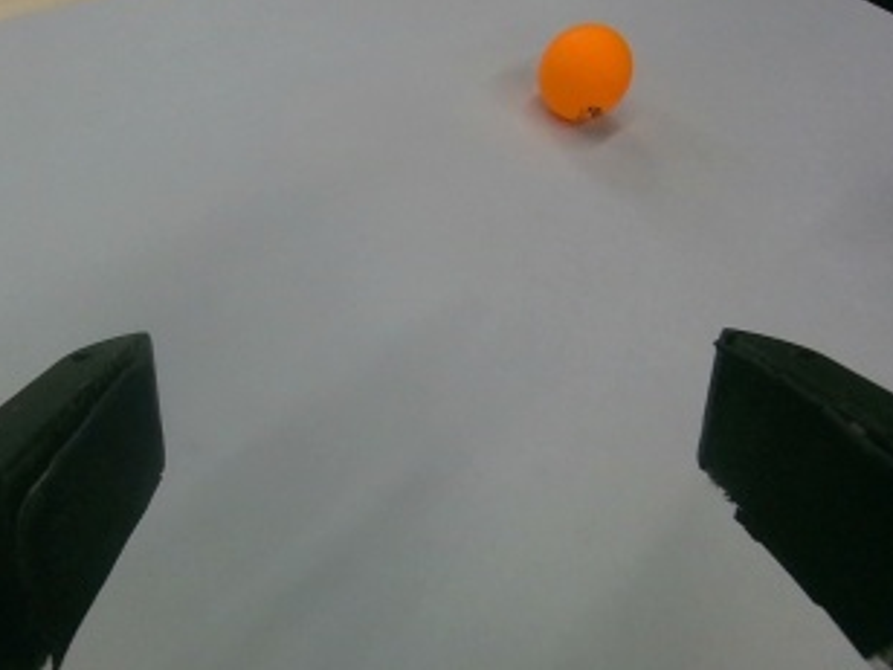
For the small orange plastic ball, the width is 40 millimeters.
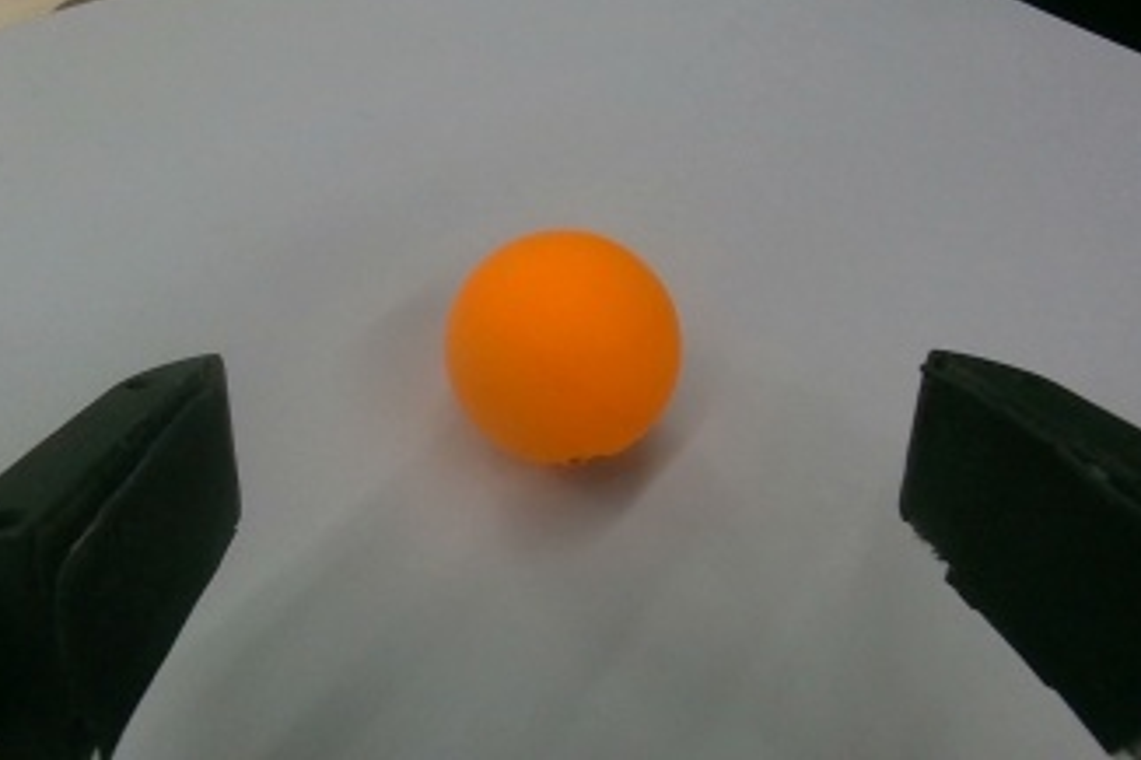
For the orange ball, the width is 38 millimeters.
